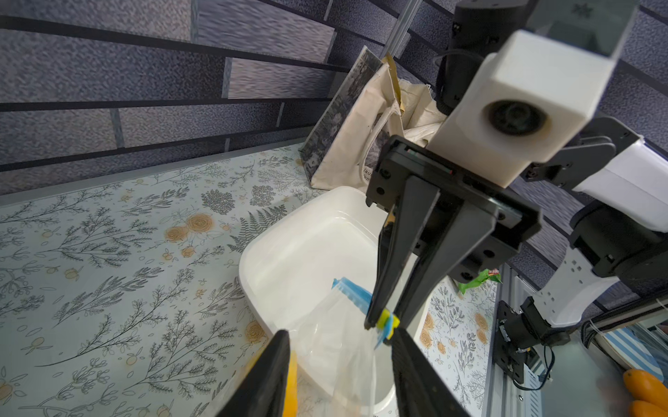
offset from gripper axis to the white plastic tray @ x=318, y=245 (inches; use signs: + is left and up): [1.5, -8.2]
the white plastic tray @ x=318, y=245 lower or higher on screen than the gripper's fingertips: higher
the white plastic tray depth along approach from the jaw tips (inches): 13.9
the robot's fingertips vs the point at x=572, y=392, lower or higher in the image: higher
